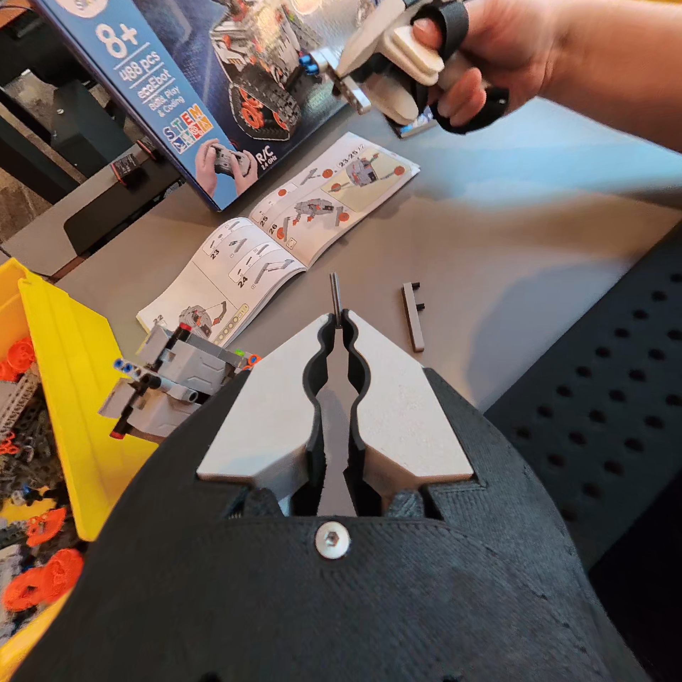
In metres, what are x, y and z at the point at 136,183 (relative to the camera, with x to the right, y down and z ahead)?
(-0.325, -0.251, 0.455)

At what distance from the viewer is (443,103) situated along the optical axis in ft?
0.82

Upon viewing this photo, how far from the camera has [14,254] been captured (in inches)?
18.05

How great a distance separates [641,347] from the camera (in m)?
0.21

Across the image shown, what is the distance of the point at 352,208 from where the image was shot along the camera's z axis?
0.33 meters

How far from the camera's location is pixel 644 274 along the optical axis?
228mm

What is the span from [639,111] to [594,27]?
0.07 metres

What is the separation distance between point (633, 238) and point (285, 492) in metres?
0.36

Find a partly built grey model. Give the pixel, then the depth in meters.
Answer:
(177, 376), 0.174 meters

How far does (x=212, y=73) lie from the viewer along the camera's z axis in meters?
0.30

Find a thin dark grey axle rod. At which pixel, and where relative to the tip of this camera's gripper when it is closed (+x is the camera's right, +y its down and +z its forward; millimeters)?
[335,293], offset (-3, -12, 3)

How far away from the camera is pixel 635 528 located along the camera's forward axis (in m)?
0.18

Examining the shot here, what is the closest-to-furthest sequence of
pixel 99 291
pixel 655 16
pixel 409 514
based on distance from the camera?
1. pixel 409 514
2. pixel 655 16
3. pixel 99 291

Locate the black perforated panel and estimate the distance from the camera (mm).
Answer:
[609,406], 198 mm

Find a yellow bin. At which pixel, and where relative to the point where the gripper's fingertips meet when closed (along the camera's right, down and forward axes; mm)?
(74, 369), offset (-228, 38, 92)

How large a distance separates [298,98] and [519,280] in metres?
0.33

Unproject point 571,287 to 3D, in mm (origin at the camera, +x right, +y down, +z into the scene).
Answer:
(203, -47, 252)

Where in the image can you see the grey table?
(480,258)

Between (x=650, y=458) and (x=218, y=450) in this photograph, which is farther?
(x=650, y=458)

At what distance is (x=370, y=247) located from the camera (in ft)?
1.03

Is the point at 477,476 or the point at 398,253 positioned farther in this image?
the point at 398,253

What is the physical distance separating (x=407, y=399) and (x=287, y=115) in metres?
0.40

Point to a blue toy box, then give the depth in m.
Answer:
[206, 92], 0.300 m
